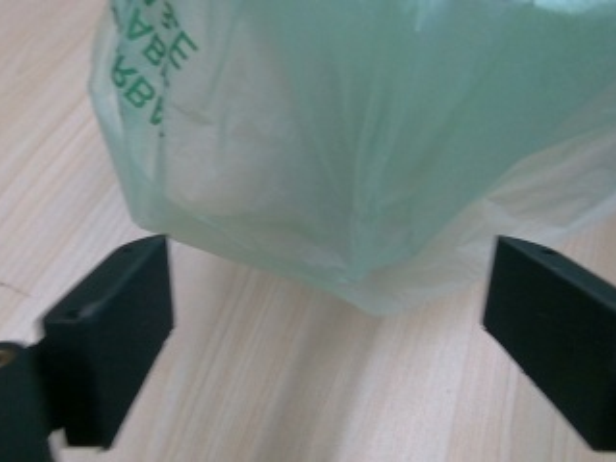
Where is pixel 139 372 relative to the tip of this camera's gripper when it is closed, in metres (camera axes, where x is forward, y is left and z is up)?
(-0.035, 0.038, -0.020)

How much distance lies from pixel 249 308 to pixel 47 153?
0.510 ft

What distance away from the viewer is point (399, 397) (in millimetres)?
196

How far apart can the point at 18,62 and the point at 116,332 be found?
11.47 inches

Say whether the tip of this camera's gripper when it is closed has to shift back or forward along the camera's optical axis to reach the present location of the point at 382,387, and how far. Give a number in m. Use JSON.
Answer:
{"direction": "forward", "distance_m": 0.083}

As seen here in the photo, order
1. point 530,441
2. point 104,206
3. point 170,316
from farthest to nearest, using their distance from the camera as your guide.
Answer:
1. point 104,206
2. point 530,441
3. point 170,316

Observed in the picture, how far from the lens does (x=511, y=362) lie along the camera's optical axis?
20.7 cm

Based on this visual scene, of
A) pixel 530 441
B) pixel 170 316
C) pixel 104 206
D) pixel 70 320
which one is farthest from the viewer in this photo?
pixel 104 206

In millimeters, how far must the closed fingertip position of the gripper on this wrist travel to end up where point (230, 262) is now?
116

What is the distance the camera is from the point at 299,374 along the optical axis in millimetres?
197

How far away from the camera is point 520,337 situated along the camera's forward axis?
0.296 feet

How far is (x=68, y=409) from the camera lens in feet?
0.212

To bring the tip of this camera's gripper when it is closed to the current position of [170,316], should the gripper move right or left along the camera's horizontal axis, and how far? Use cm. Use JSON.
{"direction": "left", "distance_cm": 3.7}

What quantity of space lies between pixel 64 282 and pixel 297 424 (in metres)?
0.135

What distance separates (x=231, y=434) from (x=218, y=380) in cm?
2.4

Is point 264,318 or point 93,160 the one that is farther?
point 93,160

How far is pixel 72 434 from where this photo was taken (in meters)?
0.066

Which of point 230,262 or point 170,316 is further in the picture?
point 230,262

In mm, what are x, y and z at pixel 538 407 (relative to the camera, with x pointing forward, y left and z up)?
(199, -108, -83)

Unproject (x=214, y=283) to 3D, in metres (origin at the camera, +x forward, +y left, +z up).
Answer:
(0.214, 0.048, -0.027)

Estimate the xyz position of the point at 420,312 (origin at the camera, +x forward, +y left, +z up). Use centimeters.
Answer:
(21.6, -5.7, -4.2)

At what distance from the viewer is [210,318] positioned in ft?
0.673

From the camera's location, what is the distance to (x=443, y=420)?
19.3 centimetres

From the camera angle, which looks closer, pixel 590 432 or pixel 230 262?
pixel 590 432

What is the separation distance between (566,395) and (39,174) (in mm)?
264

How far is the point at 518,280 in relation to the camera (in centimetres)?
9.1
